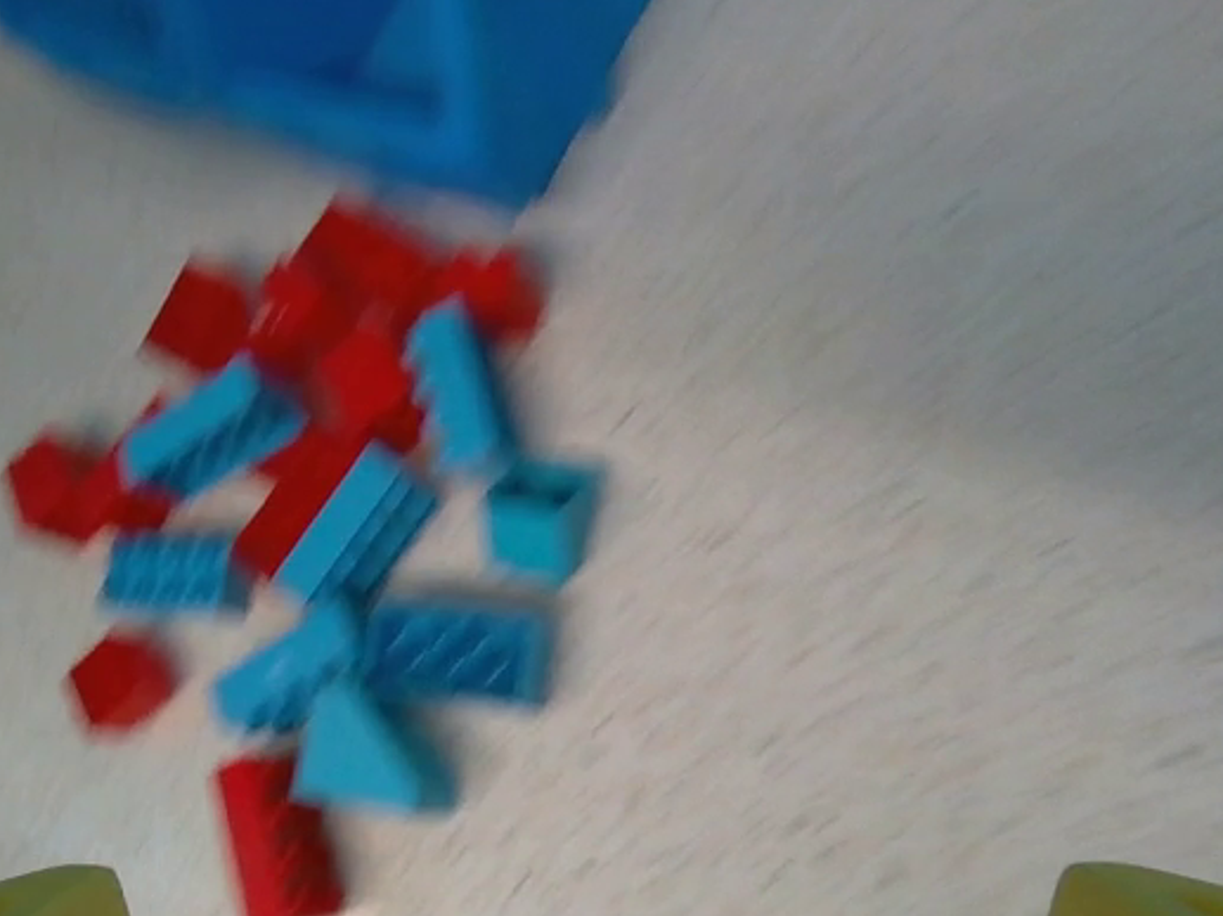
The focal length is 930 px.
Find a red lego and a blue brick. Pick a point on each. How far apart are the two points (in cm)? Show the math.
Red lego: at (275, 839), depth ≈ 32.2 cm
Blue brick: at (233, 420), depth ≈ 34.9 cm
Difference in the image plane ≈ 15.2 cm
Depth difference = 34.9 − 32.2 = 2.7 cm
Distance = √(difference in the image plane² + depth difference²) = √(15.2² + 2.7²) = 15.4 cm
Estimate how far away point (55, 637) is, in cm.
42.1
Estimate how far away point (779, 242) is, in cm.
33.7
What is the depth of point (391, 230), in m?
0.374
